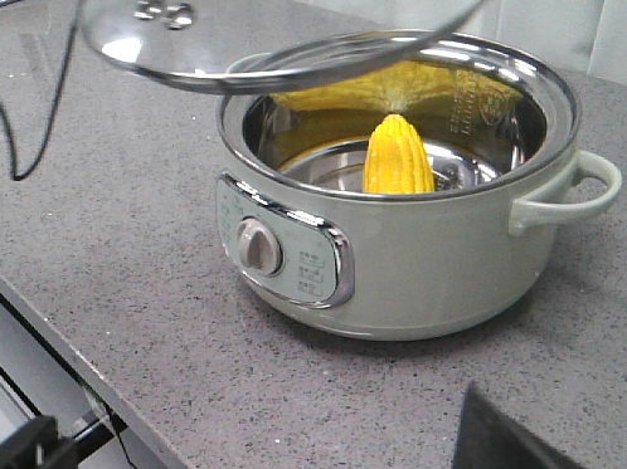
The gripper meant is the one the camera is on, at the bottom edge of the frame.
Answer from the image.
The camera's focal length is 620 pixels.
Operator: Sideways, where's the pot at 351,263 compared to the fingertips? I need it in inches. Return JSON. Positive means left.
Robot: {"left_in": -2.2}
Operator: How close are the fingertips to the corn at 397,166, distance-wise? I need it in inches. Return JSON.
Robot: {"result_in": 14.1}
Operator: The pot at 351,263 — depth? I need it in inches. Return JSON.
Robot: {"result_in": 14.5}
